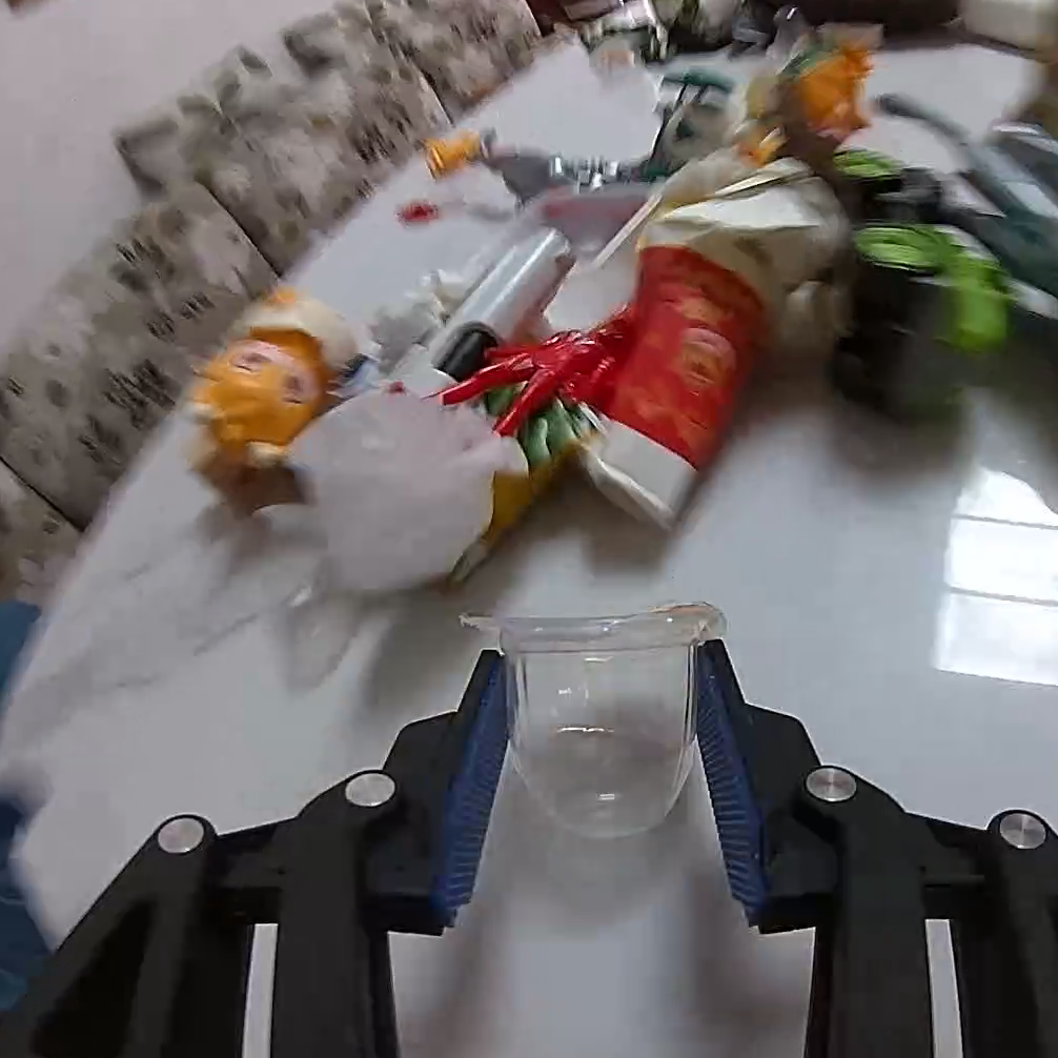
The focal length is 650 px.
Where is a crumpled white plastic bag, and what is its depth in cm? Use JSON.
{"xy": [399, 487], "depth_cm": 15.5}
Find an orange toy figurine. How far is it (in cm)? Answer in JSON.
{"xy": [262, 392], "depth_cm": 22.1}
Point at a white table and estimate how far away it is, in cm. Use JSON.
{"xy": [809, 624], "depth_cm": 14.8}
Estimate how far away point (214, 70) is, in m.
1.192
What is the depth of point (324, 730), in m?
0.176
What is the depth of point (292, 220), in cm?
135.4
